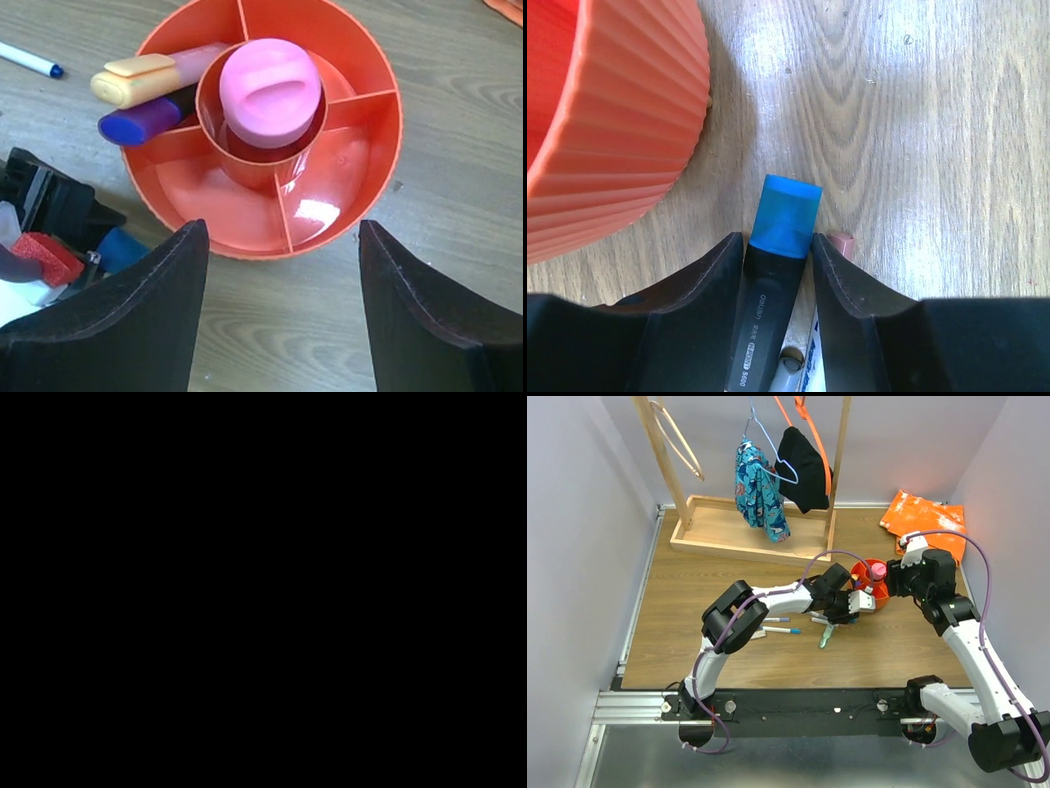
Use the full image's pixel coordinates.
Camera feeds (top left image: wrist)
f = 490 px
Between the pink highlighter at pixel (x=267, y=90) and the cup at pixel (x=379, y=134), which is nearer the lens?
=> pink highlighter
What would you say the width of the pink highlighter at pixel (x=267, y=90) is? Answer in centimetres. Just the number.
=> 4.1
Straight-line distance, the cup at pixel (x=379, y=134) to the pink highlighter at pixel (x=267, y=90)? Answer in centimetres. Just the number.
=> 12.1
